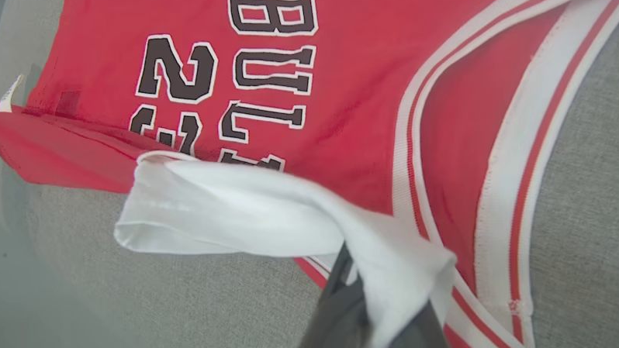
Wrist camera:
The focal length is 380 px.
From this vantage point, how far off is point x=473, y=252? Tell me briefly. -> Its depth is about 0.153 metres.
camera to point x=402, y=11 distance pls
Tell me briefly. -> Approximately 0.184 metres.
What's the depth to point x=567, y=178? Tell me briefly. -> About 0.136 metres.
Find the depth of point x=203, y=12. Tell me briefly. -> It's 0.272 metres away.
Work out how far point x=599, y=118 is from the camera's viewpoint. Tell me briefly. -> 0.132 metres or so.
Tell me how far into the scene point x=63, y=37 sits, measured from the camera. Tell me briefly. -> Estimated at 0.374 metres.
Point x=536, y=259 — depth? Tell me briefly. -> About 0.139 metres from the camera.
In the actual world, point x=567, y=178 is how far from point x=203, y=12? Tell me briefly. -> It's about 0.243 metres.
